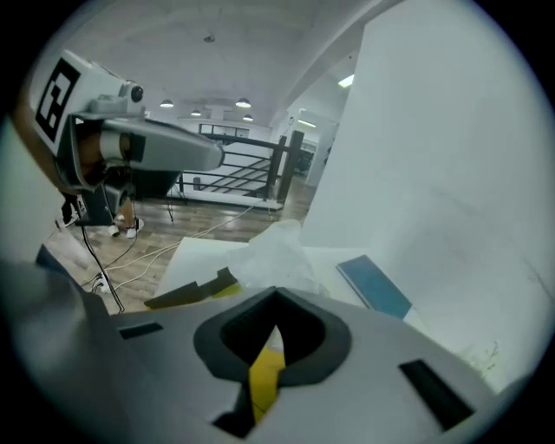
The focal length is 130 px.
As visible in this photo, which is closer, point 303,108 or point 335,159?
point 335,159

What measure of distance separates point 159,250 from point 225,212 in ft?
3.499

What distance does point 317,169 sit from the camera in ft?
15.746

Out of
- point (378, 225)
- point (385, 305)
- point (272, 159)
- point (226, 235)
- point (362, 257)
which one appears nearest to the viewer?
point (385, 305)

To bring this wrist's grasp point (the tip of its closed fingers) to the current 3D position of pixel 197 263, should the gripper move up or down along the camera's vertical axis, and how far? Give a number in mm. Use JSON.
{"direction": "down", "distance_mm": 37}

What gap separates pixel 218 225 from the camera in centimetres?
166.1

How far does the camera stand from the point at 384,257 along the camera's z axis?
0.371 metres

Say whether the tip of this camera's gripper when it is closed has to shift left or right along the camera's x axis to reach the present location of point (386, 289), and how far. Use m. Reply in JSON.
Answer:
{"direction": "right", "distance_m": 0.303}

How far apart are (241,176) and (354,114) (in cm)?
201.3

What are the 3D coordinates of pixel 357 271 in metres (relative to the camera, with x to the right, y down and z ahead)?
(0.219, 0.139, 0.318)

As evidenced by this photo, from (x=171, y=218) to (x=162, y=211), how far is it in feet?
1.032

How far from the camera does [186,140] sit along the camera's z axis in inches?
3.26

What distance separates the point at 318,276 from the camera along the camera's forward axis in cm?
29.8

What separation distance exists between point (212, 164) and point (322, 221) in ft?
2.546

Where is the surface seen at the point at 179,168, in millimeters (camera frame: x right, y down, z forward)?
(-87, -47, 93)

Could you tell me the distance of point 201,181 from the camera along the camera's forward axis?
2.131 m

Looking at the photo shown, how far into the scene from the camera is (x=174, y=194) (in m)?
1.854

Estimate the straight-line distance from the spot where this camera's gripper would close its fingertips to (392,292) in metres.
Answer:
0.388

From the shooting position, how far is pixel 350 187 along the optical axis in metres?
0.586

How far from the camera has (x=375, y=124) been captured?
42.0 centimetres

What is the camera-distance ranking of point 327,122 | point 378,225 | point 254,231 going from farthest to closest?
point 327,122 > point 254,231 > point 378,225

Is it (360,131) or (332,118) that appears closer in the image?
(360,131)

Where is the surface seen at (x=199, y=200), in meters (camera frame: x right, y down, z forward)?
(-1.331, -0.361, 1.978)

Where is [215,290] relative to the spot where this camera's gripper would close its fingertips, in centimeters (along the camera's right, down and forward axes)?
(-10.6, 6.8, 9.7)

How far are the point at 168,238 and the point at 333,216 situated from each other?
166.7 centimetres

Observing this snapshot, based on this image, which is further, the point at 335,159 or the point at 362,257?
the point at 335,159

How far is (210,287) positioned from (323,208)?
0.766m
